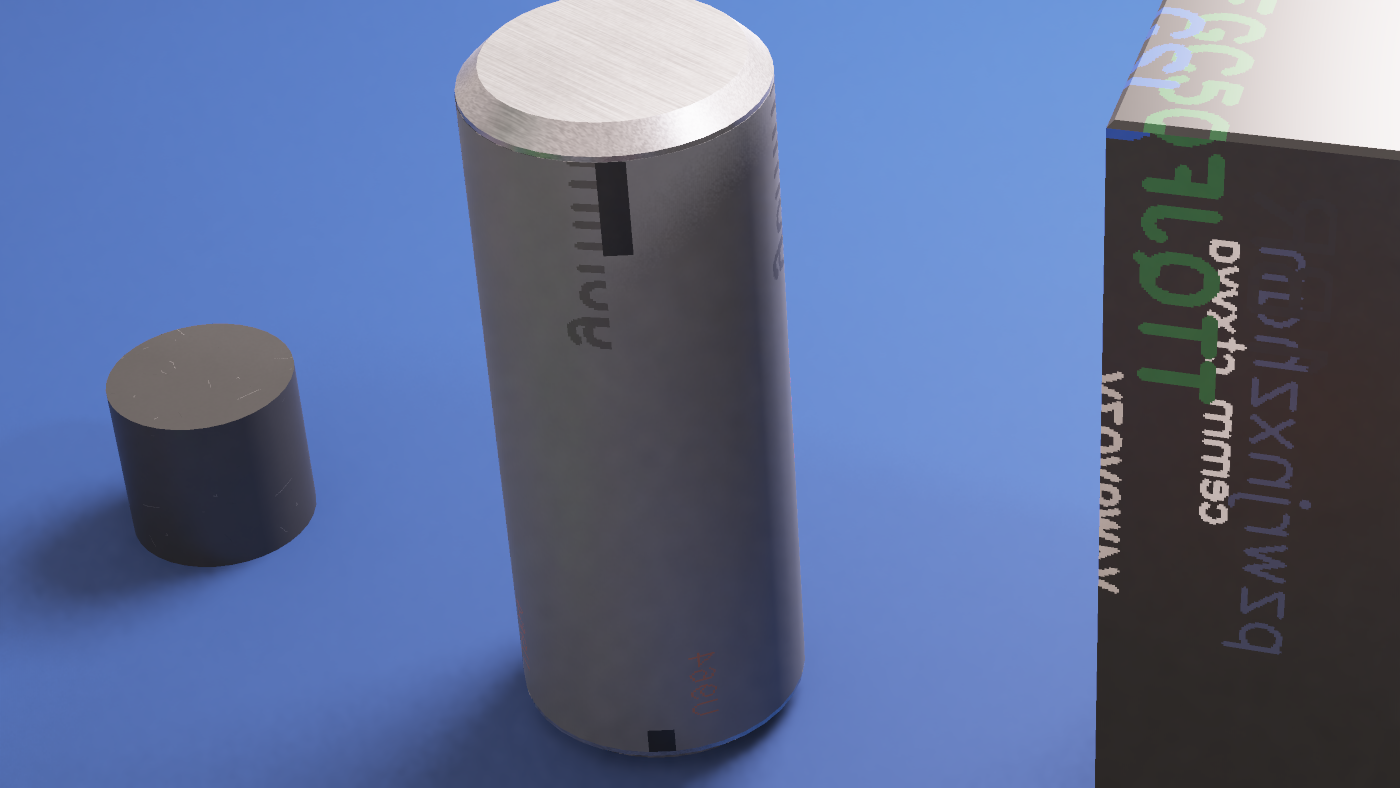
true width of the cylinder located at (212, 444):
3.7 cm
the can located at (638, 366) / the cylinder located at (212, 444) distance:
12.8 cm
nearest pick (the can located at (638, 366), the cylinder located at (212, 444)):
The can
